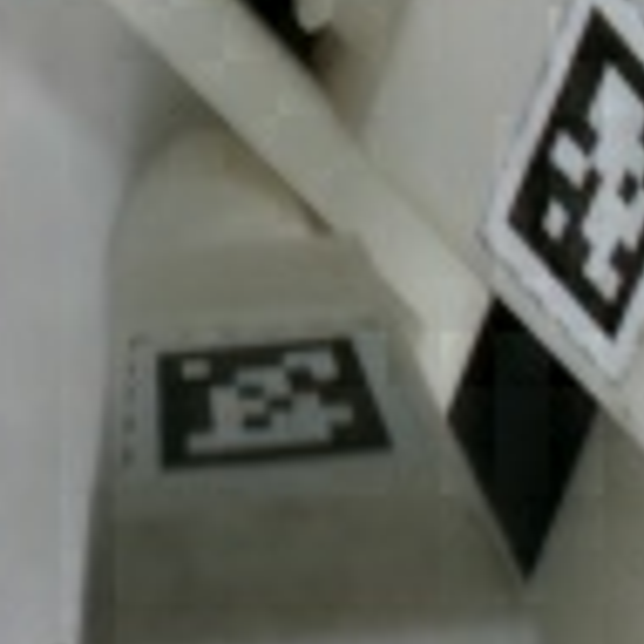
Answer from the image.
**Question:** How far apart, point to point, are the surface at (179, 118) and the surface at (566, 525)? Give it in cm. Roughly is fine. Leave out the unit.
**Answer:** 8

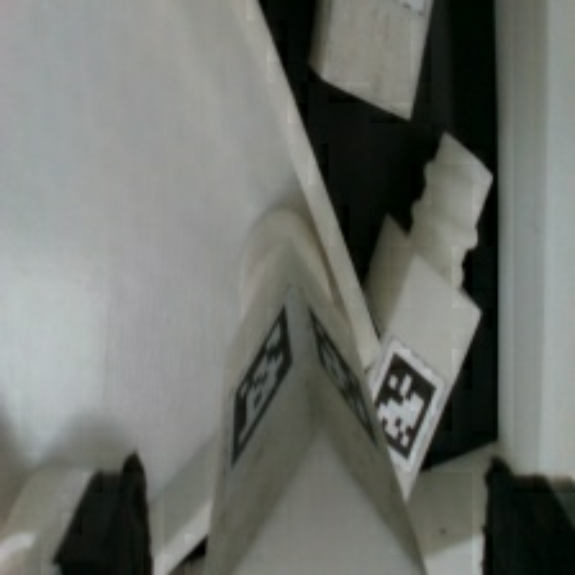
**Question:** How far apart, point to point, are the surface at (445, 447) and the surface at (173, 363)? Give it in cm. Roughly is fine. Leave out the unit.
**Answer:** 13

